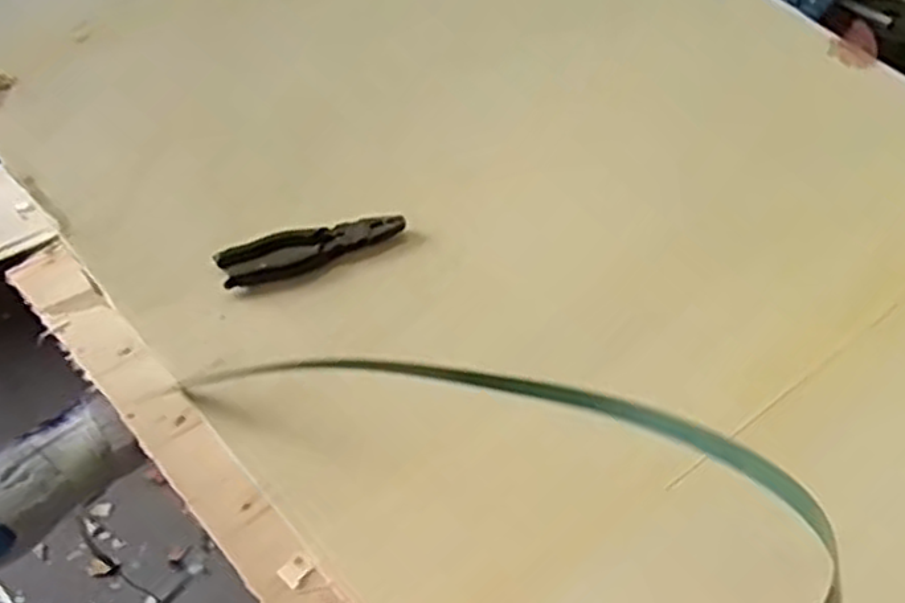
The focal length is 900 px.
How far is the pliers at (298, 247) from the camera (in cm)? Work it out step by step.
Edges: (223, 272), (406, 223)
True size across the view ≈ 18.6 cm
Size in pixels = √((406 - 223)² + (272 - 223)²) = 189 px
Distance from the camera = focal length · true size / size in pixels = 900 · 18.6 / 189 = 88.6 cm
